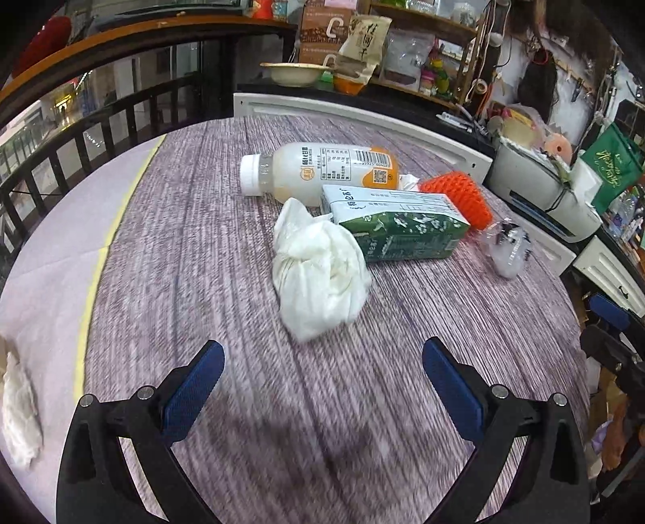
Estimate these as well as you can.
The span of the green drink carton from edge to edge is 57 mm.
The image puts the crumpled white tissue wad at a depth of 132 mm.
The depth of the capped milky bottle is 193 mm.
